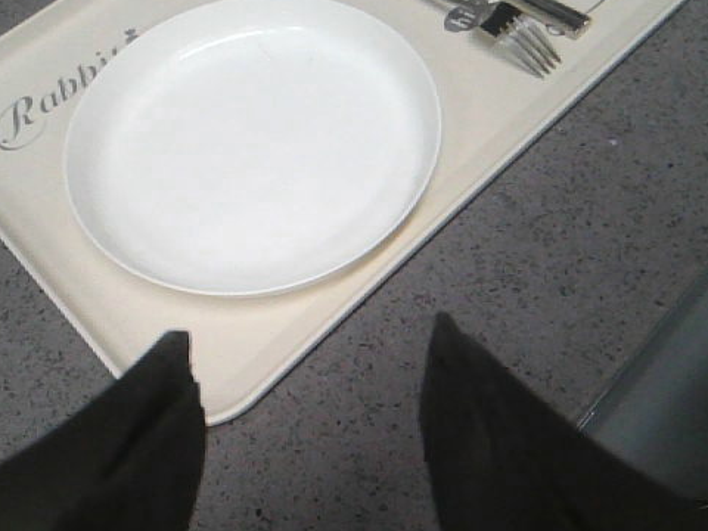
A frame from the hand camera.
Operator: What's the range from the camera to pixel (536, 250)?
Robot: It's roughly 32.8 cm from the lens.
Operator: Determine whether pixel (70, 92) is located at a distance greater than 80 cm from the camera. (yes/no)
Robot: no
Operator: Give me the depth of pixel (260, 176).
Robot: 35.4 cm from the camera.
Operator: Estimate how far from the lens pixel (288, 319) is.
Robot: About 31.8 cm.
Operator: Kindly provide the distance between pixel (70, 92) and pixel (106, 450).
Robot: About 36.2 cm.
Operator: what is distance of pixel (101, 105) to the camera
Robot: Approximately 36.8 cm.
Operator: what is distance of pixel (455, 356) to the camera
Robot: Roughly 11.0 cm from the viewpoint.
